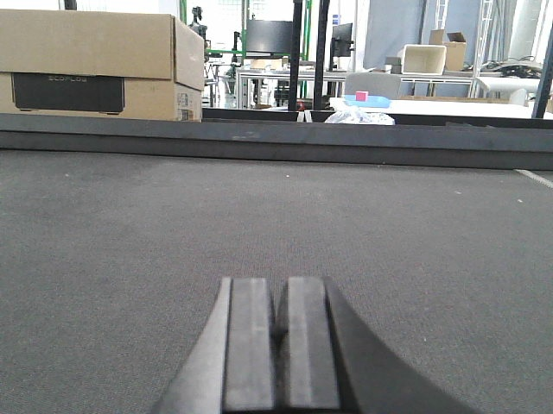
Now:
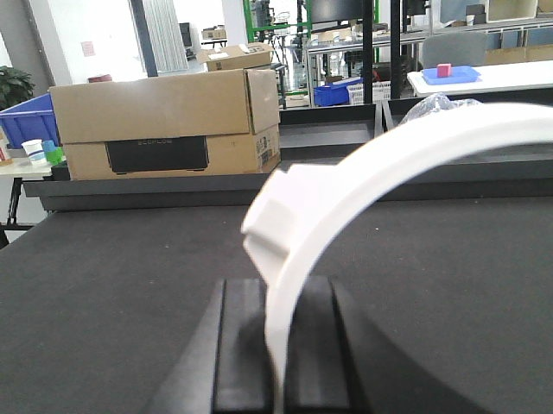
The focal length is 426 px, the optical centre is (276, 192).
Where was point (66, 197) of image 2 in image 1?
out of view
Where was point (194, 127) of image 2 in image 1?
[113, 66]
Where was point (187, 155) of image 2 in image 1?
[102, 96]
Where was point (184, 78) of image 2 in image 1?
[108, 15]
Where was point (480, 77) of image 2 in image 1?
[392, 105]
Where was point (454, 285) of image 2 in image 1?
[352, 210]
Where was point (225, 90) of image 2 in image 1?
[150, 32]
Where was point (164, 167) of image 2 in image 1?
[75, 108]
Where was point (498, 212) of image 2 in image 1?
[397, 172]
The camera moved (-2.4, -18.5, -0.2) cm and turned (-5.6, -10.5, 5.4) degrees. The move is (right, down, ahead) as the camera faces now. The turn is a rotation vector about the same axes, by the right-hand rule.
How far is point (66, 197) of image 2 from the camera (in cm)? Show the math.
In image 1: out of view, so can't triangulate
Depth ≈ 103.6 cm
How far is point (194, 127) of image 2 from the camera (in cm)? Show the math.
In image 1: (113, 66)
Lens distortion: small
Corrected for the turn = (113, 66) rotated by (5.6, 10.5, -5.4) degrees = (181, 40)
Shift in y = 40 - 127 = -87 px
Pixels from centre = 40 - 192 = -152 px
Depth = (focal length × move down - pixels from centre × move ahead) / shift = (426 × (-18.5) - (-152) × (-0.2)) / (-87) = (-7881 - 30.4) / (-87) = -7911.4 / (-87) = 90.9 cm
